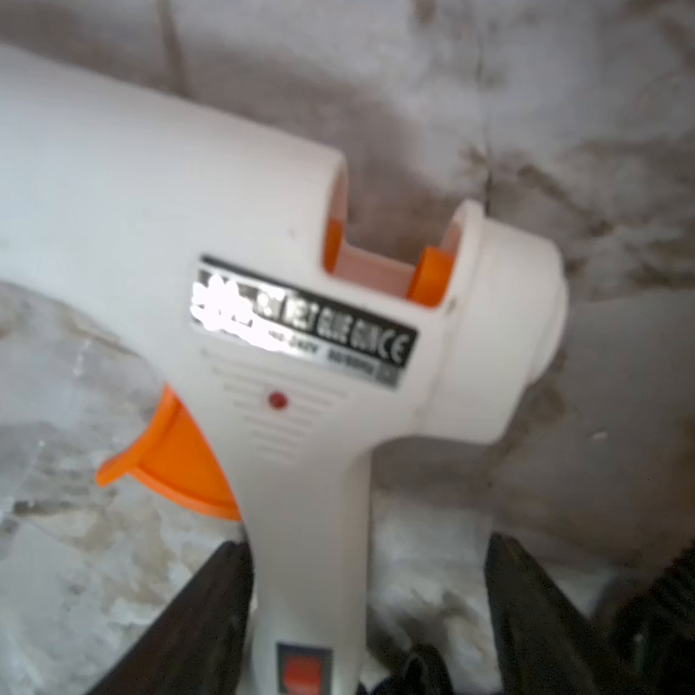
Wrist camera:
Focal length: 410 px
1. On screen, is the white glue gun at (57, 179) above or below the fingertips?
Above.
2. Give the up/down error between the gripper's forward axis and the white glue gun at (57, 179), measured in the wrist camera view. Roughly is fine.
81 mm up.
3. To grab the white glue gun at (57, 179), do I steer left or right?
Left.
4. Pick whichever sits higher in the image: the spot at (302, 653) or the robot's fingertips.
The robot's fingertips.
